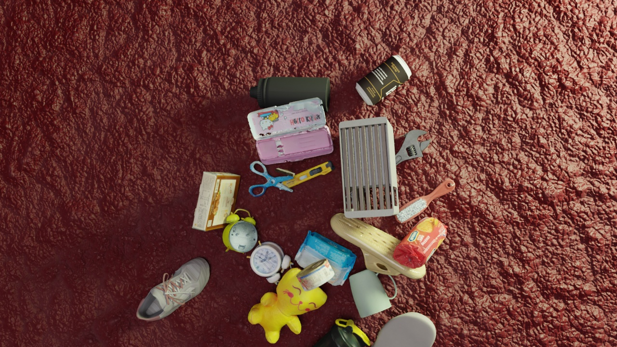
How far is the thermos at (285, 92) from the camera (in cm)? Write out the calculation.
Edge pixels: (249, 92), (330, 94)
True size parallel to the image plane ≈ 20.8 cm
Size in the image = √((330 − 249)² + (94 − 92)²) = 81 px
Focal length ≈ 440 px
Depth = focal length × true size ÷ size in the image = 440 × 20.8 ÷ 81 = 113.0 cm
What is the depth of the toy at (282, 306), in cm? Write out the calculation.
Edge pixels: (319, 287), (268, 341)
True size parallel to the image plane ≈ 19.3 cm
Size in the image = √((319 − 268)² + (341 − 287)²) = 74 px
Depth = focal length × true size ÷ size in the image = 440 × 19.3 ÷ 74 = 114.8 cm
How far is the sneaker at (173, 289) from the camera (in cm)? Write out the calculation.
Edge pixels: (136, 315), (209, 264)
True size parallel to the image plane ≈ 23.9 cm
Size in the image = √((209 − 136)² + (315 − 264)²) = 89 px
Depth = focal length × true size ÷ size in the image = 440 × 23.9 ÷ 89 = 118.2 cm
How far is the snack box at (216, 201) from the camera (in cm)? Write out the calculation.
Edge pixels: (222, 172), (210, 230)
True size parallel to the image plane ≈ 15.4 cm
Size in the image = √((222 − 210)² + (230 − 172)²) = 59 px
Depth = focal length × true size ÷ size in the image = 440 × 15.4 ÷ 59 = 114.8 cm
